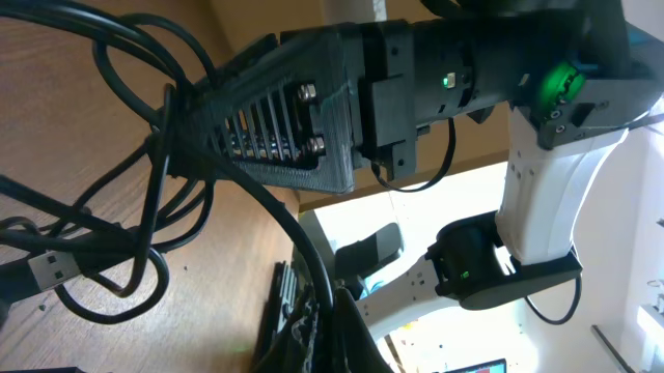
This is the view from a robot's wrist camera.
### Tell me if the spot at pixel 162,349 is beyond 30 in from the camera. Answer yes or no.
No.

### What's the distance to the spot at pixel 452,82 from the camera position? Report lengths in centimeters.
16.9 cm.

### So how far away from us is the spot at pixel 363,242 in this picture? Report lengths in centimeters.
274.0 cm.

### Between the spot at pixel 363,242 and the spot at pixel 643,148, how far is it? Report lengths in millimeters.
2154 mm.

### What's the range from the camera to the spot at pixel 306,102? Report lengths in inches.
5.0 in.

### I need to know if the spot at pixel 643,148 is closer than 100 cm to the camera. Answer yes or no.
No.

